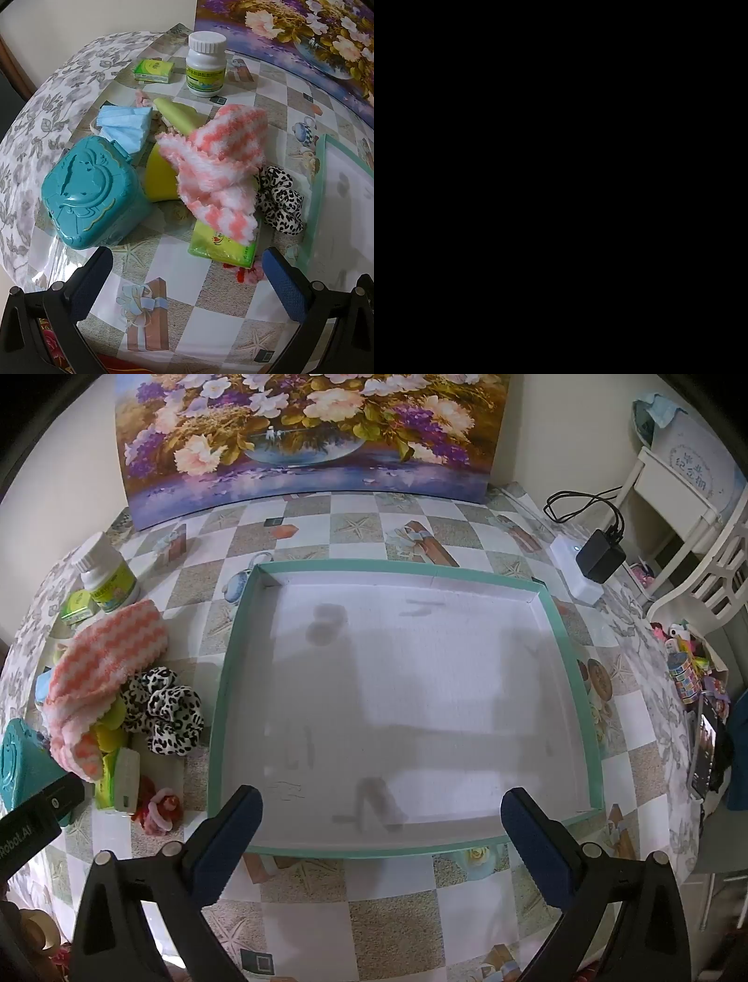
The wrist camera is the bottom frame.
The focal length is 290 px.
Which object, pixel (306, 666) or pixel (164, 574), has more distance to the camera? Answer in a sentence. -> I think pixel (164, 574).
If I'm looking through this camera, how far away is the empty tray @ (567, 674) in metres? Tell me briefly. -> Roughly 0.224 m from the viewpoint.
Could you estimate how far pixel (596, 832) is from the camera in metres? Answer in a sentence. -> I'd say 0.189 m.
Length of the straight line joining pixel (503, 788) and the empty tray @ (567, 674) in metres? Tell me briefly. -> About 0.125 m.
